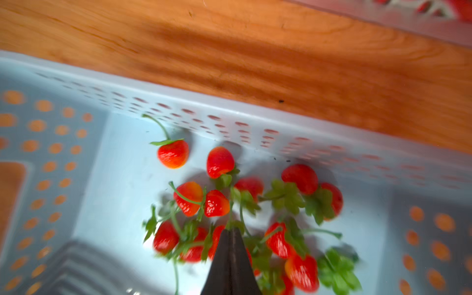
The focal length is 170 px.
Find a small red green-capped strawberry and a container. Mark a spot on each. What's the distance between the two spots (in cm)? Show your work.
Small red green-capped strawberry: at (166, 238), depth: about 13.6 cm
Container: at (84, 175), depth: about 16.5 cm
Difference in the image plane: about 10.2 cm
Depth difference = 16.5 - 13.6 = 2.9 cm
Distance = sqrt(difference in the image plane^2 + depth difference^2) = sqrt(10.2^2 + 2.9^2) = 10.6 cm
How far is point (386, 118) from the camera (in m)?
0.138
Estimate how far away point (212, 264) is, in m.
0.069
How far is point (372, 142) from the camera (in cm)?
6.2
